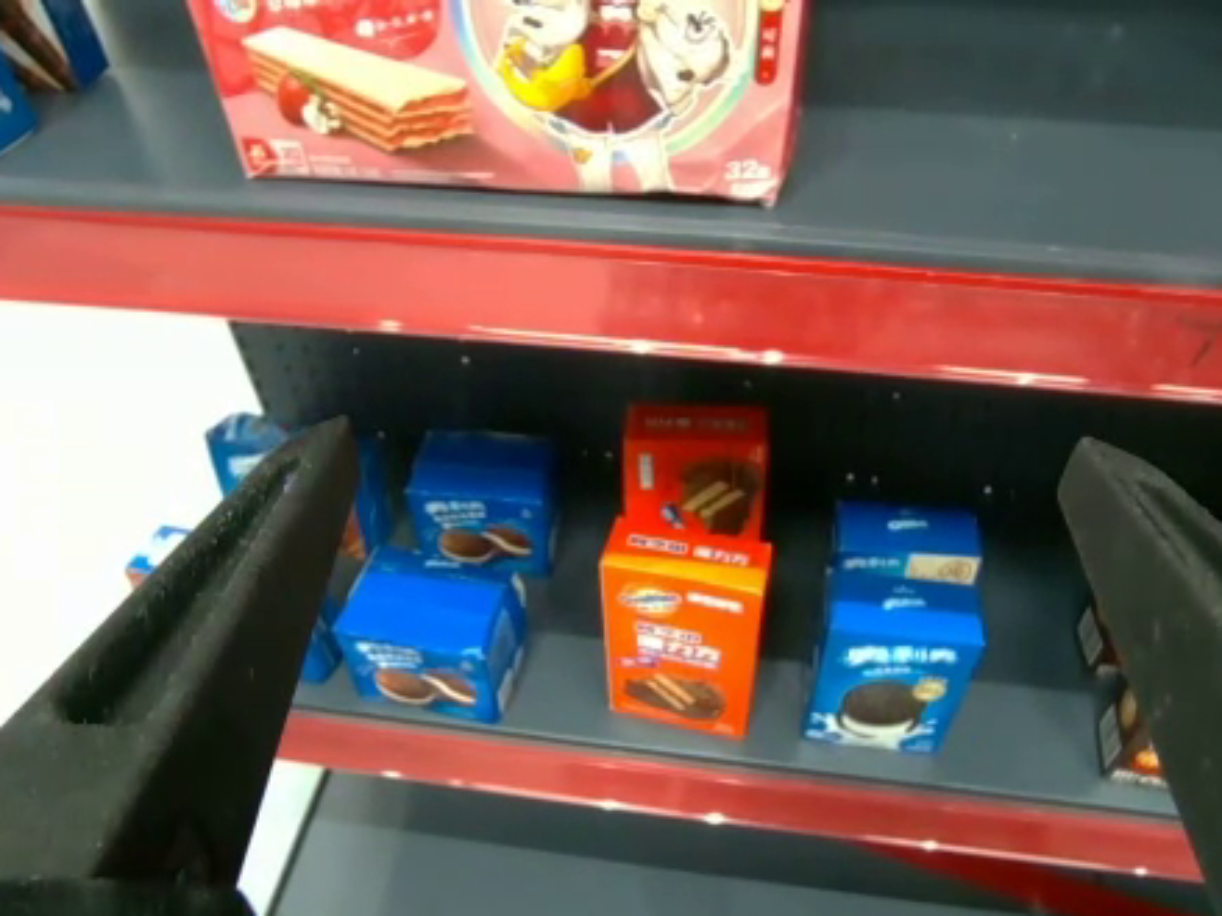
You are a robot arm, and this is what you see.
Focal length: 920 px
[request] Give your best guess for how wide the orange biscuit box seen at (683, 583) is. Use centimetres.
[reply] Roughly 10.2 centimetres.
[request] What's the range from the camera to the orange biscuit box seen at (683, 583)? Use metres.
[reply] The depth is 0.565 metres.
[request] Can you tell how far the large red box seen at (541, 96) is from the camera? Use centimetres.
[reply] 34.1 centimetres, roughly.
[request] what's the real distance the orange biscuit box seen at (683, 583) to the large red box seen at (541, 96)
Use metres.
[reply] It's about 0.306 metres.
